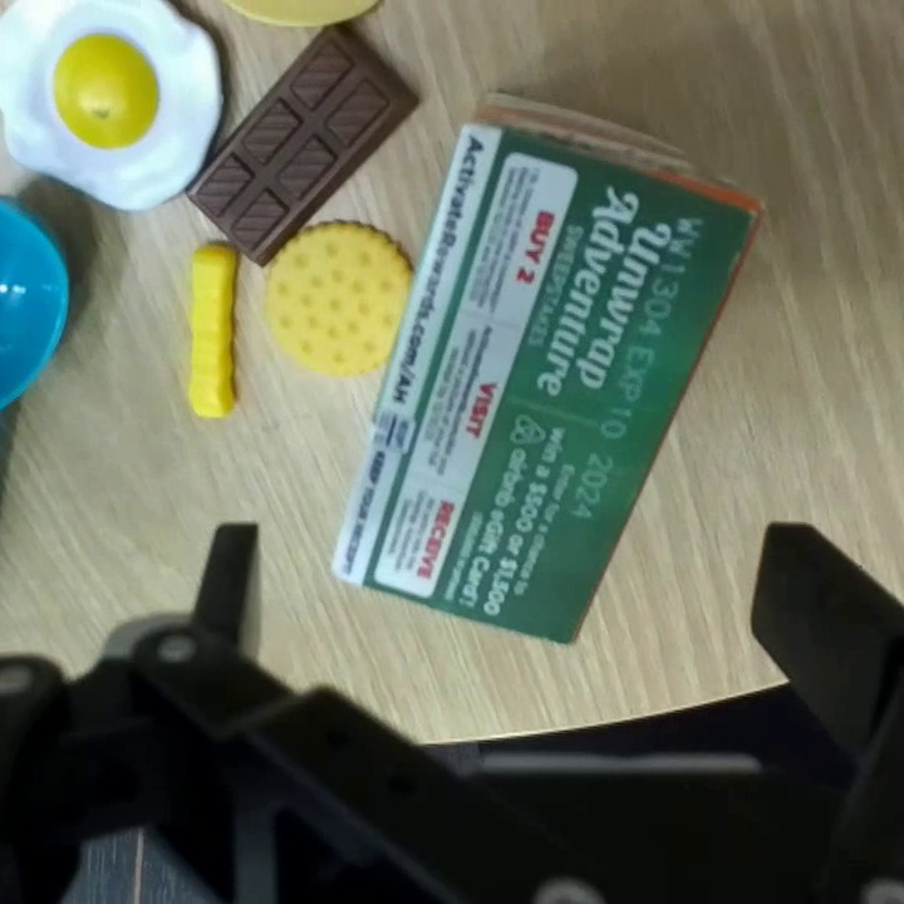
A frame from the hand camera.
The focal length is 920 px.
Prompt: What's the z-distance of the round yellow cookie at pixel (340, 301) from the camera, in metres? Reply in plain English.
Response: The round yellow cookie at pixel (340, 301) is at a depth of 0.279 m.

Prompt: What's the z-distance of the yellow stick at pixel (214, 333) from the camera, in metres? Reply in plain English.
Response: The yellow stick at pixel (214, 333) is at a depth of 0.285 m.

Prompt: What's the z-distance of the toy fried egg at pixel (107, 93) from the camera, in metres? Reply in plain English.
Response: The toy fried egg at pixel (107, 93) is at a depth of 0.260 m.

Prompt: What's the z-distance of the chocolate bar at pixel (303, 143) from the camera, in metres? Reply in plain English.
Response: The chocolate bar at pixel (303, 143) is at a depth of 0.259 m.

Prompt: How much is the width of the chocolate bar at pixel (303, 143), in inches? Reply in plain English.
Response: To grasp the chocolate bar at pixel (303, 143), the gripper must open about 1.3 in.

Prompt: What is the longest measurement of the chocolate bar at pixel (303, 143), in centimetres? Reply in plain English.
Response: The estimate for the length of the chocolate bar at pixel (303, 143) is 6.6 cm.

